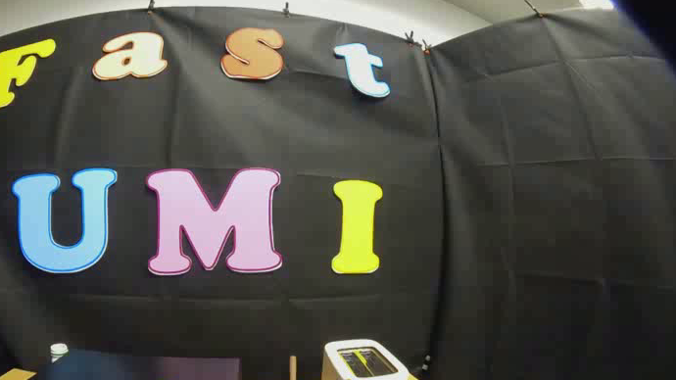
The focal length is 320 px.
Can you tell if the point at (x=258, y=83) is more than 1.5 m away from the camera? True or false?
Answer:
False.
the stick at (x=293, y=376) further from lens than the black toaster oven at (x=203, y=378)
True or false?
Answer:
True.
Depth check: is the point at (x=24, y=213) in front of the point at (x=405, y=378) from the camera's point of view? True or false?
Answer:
False.
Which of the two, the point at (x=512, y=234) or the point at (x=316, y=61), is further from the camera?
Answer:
point at (x=316, y=61)
